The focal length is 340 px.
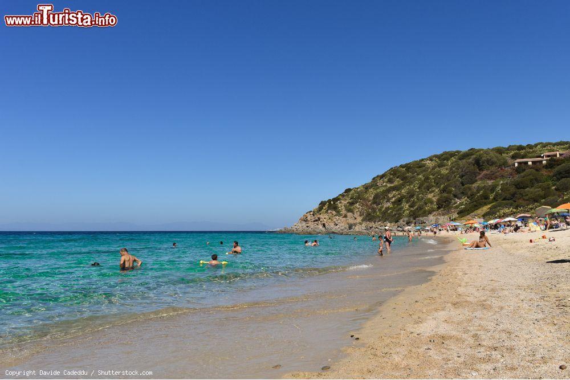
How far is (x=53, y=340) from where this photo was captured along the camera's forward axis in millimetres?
6141

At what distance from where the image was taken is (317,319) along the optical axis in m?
6.88

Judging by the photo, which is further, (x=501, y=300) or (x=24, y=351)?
(x=501, y=300)

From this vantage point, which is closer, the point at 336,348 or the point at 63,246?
the point at 336,348

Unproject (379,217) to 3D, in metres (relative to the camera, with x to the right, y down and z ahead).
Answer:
(21.66, 6.41, 77.88)

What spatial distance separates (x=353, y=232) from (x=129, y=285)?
6714 centimetres

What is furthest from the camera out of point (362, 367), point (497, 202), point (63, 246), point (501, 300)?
point (497, 202)

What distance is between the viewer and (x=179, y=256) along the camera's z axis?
25.1 m

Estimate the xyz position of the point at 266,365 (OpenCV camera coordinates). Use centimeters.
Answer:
(-25, 234, 453)

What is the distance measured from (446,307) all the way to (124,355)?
5.80 metres

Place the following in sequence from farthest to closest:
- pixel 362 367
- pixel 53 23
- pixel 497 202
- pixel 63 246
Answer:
pixel 497 202 > pixel 63 246 > pixel 53 23 > pixel 362 367

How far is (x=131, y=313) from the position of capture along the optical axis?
797cm

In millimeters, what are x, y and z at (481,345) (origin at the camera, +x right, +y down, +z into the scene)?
(2519, 1997, 4352)

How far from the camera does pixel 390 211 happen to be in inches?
2980

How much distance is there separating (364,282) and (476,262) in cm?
614

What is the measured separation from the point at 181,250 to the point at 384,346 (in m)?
29.2

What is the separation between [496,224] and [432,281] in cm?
3977

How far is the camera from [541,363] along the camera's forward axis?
3.60 meters

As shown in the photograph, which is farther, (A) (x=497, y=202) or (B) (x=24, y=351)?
(A) (x=497, y=202)

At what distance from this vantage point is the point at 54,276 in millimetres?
14641

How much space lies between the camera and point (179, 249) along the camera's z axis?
34531 mm

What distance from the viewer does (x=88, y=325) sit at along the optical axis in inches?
278

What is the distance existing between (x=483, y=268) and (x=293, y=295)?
7308 mm
